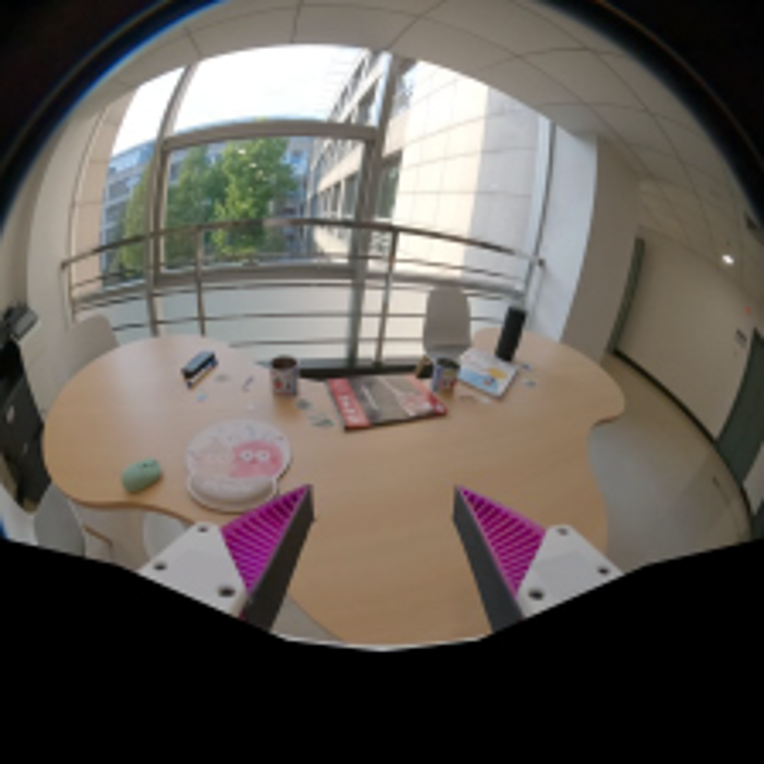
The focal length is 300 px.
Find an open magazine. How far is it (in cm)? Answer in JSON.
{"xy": [387, 400], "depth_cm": 77.4}
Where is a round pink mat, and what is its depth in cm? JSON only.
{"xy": [240, 462], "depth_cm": 52.4}
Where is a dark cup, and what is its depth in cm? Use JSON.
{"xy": [284, 380], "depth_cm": 70.4}
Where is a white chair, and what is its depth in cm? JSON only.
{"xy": [445, 325], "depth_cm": 184.5}
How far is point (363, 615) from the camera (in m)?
0.319
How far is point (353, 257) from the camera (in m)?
1.909
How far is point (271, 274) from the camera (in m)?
1.834
